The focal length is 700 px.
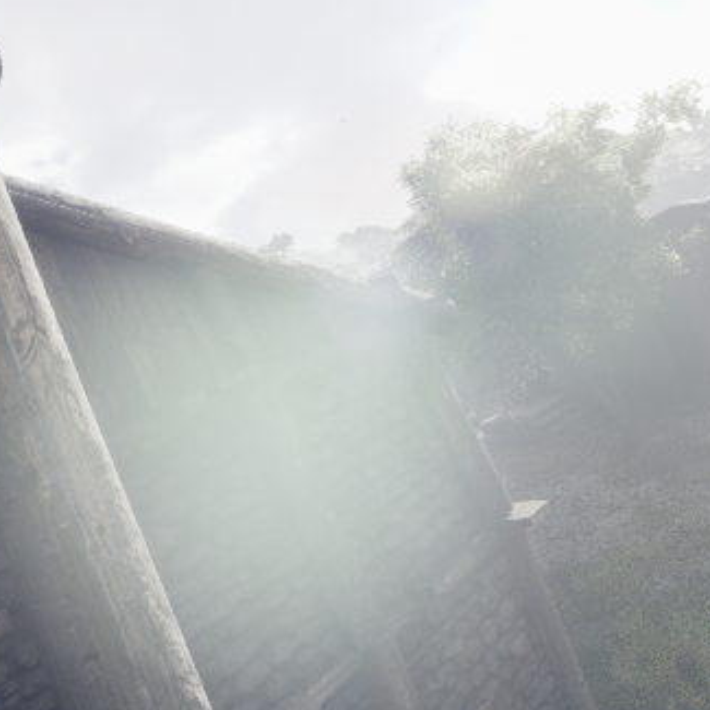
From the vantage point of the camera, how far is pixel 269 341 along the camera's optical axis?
814 centimetres

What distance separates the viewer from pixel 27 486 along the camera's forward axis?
632 cm

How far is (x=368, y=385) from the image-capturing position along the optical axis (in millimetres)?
8766

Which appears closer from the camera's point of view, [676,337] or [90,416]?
[90,416]

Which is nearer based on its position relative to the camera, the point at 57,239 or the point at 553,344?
the point at 57,239

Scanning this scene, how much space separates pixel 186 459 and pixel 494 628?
4271 mm

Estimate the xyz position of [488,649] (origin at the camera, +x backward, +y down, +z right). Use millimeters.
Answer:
(-8740, 3304, 1595)

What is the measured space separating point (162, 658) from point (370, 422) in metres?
4.39

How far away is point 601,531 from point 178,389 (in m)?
12.1

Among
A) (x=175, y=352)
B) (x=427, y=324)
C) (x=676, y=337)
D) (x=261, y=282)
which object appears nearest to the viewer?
(x=175, y=352)

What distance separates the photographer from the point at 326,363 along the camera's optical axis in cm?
836

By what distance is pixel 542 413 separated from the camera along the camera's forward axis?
27.4 meters

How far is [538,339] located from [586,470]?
15.8 feet

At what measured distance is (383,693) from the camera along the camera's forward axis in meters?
7.72

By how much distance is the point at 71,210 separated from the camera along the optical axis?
693cm

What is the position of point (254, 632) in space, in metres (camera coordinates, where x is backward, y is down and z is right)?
(-7.27, 2.49, -0.89)

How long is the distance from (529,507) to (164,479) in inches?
178

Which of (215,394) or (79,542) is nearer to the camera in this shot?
(79,542)

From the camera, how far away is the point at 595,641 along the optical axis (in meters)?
12.3

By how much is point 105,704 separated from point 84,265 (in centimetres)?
374

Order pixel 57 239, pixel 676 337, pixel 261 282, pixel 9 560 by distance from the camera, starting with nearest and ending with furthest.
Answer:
pixel 9 560
pixel 57 239
pixel 261 282
pixel 676 337

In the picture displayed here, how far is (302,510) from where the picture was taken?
7.70m

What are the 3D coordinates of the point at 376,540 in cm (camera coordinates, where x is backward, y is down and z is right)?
(-825, 196, 29)
